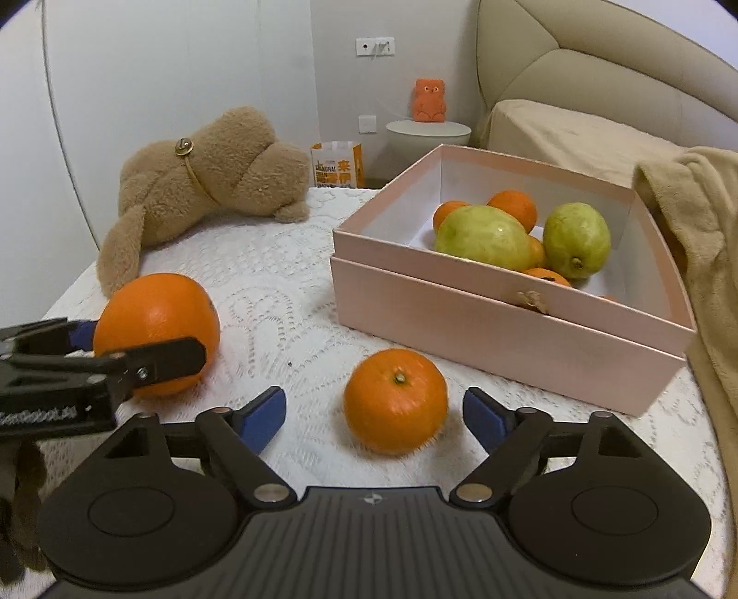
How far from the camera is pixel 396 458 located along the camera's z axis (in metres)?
0.152

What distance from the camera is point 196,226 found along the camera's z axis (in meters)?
0.341

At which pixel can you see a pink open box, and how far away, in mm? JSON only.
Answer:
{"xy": [508, 323], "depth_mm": 158}

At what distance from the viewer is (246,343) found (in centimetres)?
21.1

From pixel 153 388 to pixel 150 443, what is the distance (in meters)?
0.080

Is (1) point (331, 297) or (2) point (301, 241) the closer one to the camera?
(1) point (331, 297)

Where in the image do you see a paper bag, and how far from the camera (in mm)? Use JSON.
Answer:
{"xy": [337, 164], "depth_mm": 1479}

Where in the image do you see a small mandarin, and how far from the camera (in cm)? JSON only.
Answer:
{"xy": [395, 401], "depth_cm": 13.6}

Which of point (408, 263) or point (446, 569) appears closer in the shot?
point (446, 569)

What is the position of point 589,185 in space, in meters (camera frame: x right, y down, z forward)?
(0.195, -0.113, 0.256)

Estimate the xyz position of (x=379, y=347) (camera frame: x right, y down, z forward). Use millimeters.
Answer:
(2, 23, 205)

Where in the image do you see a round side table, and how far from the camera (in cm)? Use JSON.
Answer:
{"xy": [429, 132], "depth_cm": 120.5}

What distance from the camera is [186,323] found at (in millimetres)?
154

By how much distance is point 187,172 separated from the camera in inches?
10.75

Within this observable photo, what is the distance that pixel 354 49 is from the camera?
121.1cm

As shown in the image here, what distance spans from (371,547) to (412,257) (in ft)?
0.449

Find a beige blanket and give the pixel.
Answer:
(706, 258)

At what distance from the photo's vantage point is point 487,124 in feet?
3.784

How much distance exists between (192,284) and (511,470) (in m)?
0.173

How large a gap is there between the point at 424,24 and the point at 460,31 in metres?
0.155

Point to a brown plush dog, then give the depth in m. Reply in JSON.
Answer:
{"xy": [203, 184], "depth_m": 0.288}

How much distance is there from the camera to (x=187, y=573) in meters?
0.032

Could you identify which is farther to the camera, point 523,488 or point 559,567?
point 523,488
